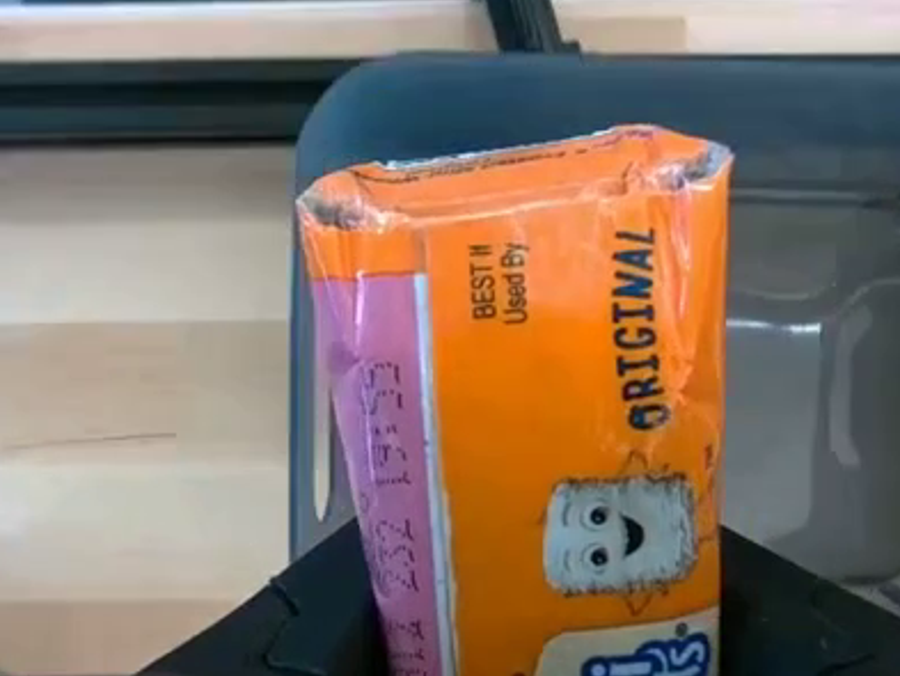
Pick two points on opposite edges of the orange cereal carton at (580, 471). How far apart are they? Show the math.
Actual span ≈ 3.4 cm
Opposite edges: (348, 473), (717, 470)
Span in the image = sqrt((717 - 348)^2 + (473 - 470)^2) = 369 px
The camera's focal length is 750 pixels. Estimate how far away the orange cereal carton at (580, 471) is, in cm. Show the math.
Depth = focal length * actual span / span in the image = 750 * 3.4 / 369 = 6.9 cm
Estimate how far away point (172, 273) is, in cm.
23.3
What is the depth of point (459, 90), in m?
0.16
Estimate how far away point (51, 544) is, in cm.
23.7
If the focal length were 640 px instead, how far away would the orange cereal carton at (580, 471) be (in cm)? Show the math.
Depth = focal length * actual span / span in the image = 640 * 3.4 / 369 = 5.9 cm
